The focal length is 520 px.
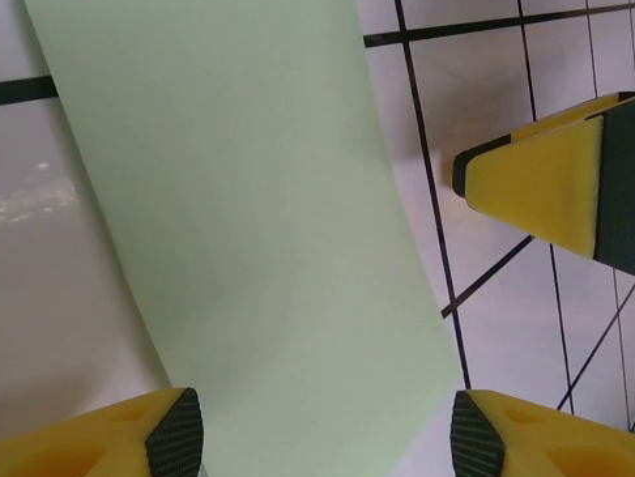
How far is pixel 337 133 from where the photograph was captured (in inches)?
5.93

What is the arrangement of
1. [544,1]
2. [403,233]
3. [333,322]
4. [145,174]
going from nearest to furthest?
[145,174] → [333,322] → [403,233] → [544,1]

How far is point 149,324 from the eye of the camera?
0.362ft

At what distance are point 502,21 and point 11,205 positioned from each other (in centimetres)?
21.1

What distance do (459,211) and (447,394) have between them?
0.230 feet

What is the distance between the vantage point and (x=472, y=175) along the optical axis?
0.499 feet

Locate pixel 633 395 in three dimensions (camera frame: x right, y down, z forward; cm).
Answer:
(23.9, 11.9, 39.0)

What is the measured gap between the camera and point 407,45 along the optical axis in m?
0.174

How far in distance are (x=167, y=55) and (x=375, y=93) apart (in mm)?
73

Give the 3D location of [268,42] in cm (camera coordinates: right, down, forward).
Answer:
(-1.3, -5.0, 13.1)

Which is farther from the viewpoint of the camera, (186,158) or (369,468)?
(369,468)

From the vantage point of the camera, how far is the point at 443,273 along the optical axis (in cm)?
19.3

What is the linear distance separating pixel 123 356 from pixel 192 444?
27mm

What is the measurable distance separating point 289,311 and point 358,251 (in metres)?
0.032

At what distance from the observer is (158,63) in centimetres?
11.0

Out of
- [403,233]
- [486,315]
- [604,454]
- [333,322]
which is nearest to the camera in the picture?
[604,454]

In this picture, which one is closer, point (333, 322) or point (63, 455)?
point (63, 455)

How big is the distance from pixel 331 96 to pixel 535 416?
4.01 inches

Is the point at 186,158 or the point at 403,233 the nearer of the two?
the point at 186,158

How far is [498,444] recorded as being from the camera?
71 millimetres

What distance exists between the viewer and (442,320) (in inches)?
7.61

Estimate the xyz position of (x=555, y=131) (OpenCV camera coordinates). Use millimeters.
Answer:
(61, -28, 131)

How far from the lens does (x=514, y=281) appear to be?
237mm
